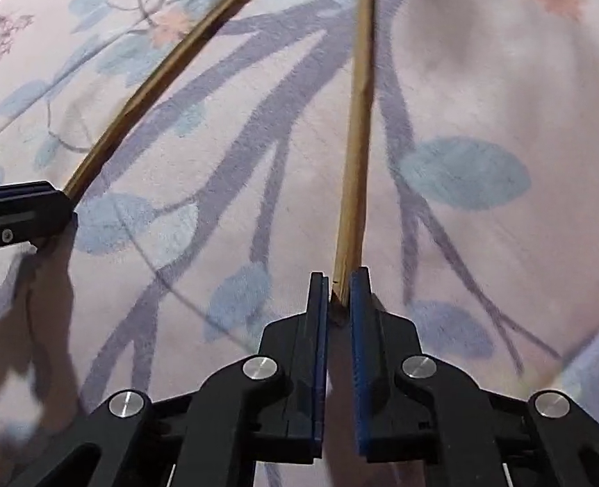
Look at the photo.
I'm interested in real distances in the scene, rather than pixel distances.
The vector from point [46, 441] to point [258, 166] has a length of 14.1 centimeters.
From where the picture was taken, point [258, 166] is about 15.4 centimeters away.
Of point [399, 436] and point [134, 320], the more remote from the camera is point [134, 320].
